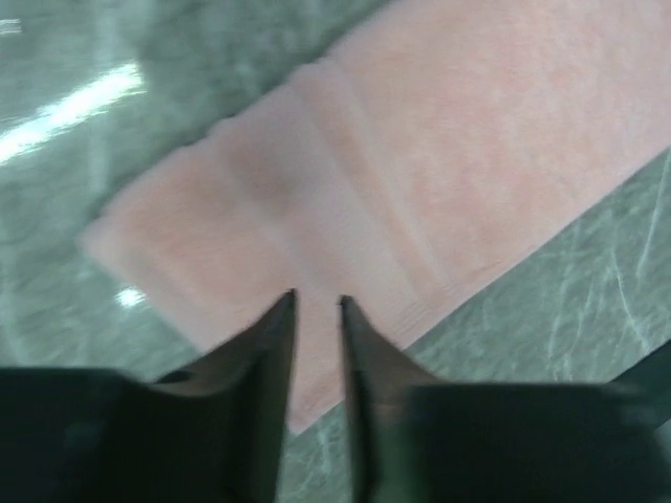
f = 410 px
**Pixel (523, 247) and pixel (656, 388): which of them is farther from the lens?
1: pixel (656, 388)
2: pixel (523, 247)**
1

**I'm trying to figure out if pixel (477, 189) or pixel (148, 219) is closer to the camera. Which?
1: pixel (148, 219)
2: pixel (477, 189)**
1

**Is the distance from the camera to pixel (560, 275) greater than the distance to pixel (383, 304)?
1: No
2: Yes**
2

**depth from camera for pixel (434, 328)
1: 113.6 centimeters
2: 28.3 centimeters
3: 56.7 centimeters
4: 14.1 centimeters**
2

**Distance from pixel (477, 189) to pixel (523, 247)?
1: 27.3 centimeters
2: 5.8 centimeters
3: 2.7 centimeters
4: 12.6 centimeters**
2

